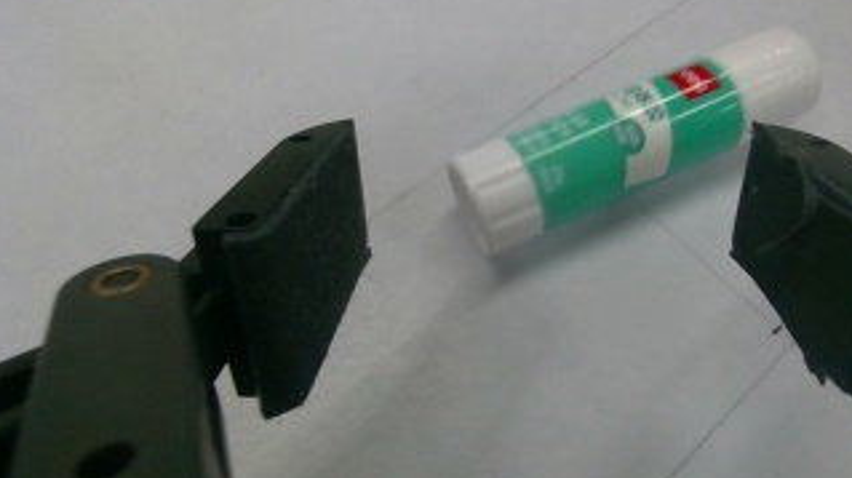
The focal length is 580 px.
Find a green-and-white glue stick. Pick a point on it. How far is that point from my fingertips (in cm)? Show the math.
Where the fingertips would meet: pixel (538, 191), depth ≈ 10.8 cm
Green-and-white glue stick: pixel (548, 172), depth ≈ 13.3 cm
Ahead = object depth − fingertip depth = 13.3 − 10.8 = 2.5 cm
Right of the fingertips ≈ 0.3 cm
Down from the fingertips ≈ -0.6 cm
Distance = √(ahead² + right² + down²) = √(2.5² + 0.3² + (-0.6)²) = 2.6 cm
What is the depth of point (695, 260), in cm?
14.6
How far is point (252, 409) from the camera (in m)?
0.13
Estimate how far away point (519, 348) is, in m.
0.14
